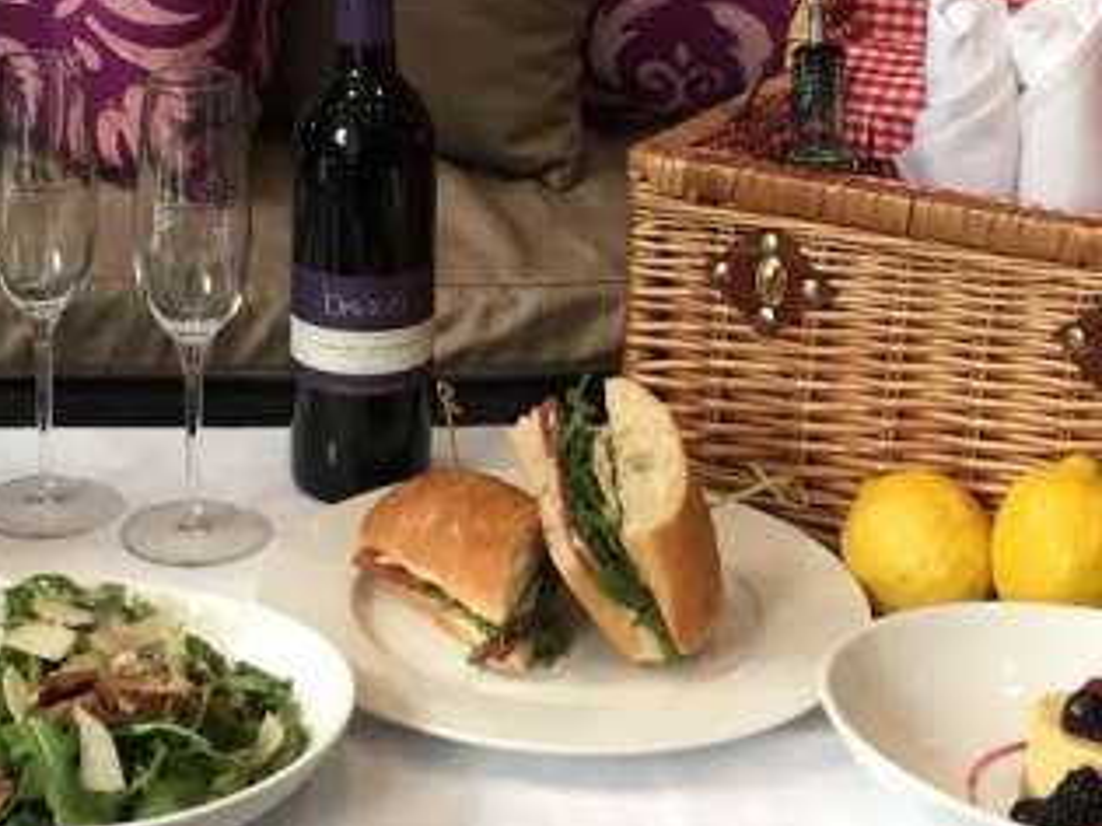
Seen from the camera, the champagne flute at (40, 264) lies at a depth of 1.80 m.
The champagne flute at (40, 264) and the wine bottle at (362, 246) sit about 0.17 m from each other.
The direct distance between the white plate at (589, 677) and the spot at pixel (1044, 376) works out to 0.33 m.
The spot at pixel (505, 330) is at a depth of 2.52 m.
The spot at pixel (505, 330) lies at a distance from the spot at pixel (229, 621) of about 0.90 m.
